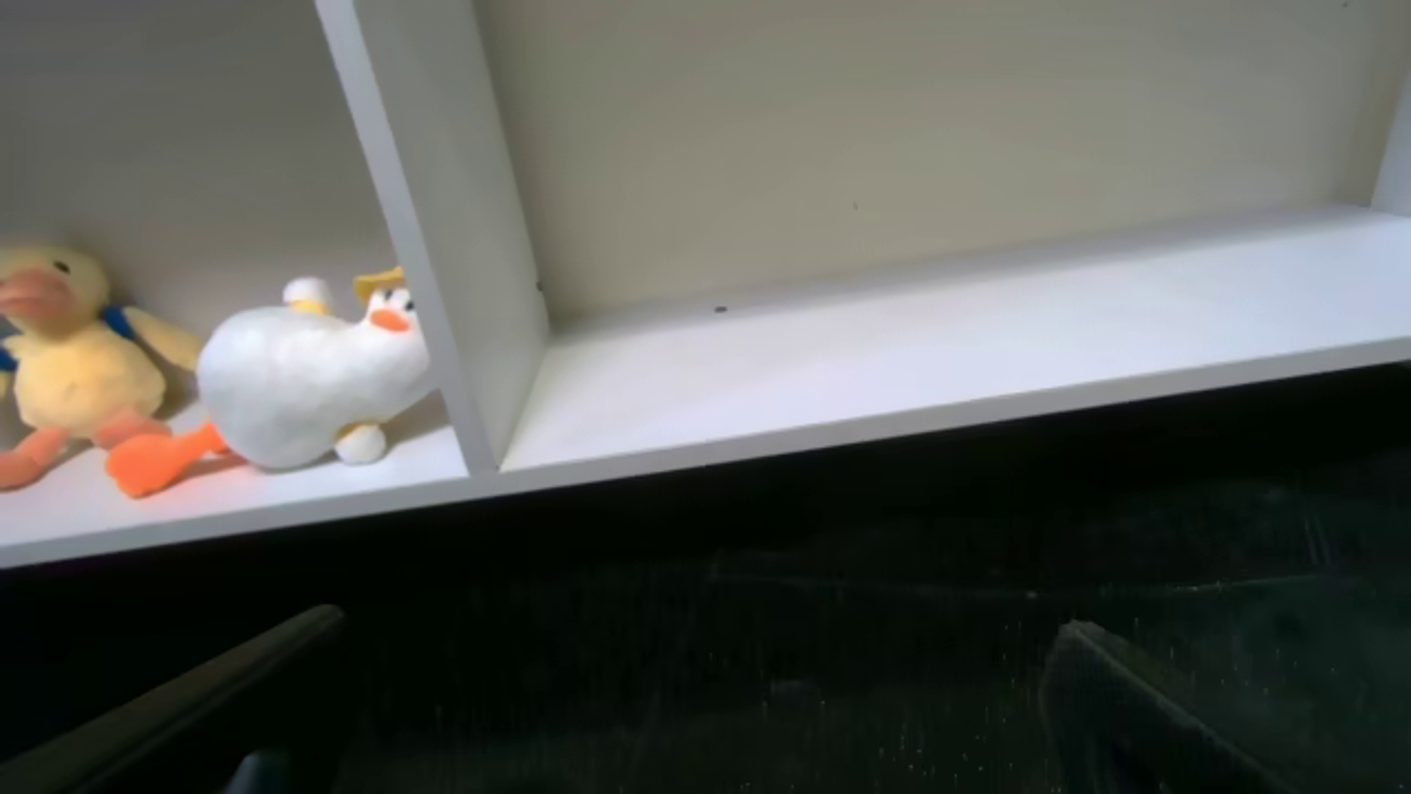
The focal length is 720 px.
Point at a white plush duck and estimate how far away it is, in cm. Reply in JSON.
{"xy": [305, 376], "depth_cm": 33.4}
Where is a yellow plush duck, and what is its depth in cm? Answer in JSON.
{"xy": [91, 384], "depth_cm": 39.4}
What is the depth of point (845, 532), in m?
0.379
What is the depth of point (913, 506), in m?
0.389
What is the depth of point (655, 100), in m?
0.429
